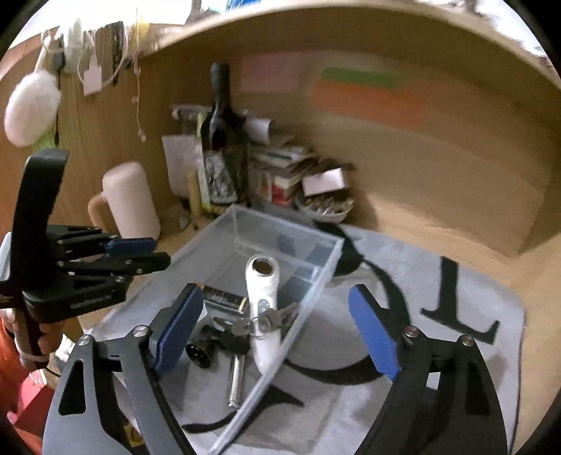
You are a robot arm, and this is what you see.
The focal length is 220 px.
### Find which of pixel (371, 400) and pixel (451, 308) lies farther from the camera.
pixel (451, 308)

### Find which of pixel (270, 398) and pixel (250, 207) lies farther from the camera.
pixel (250, 207)

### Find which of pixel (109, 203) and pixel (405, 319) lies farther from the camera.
pixel (109, 203)

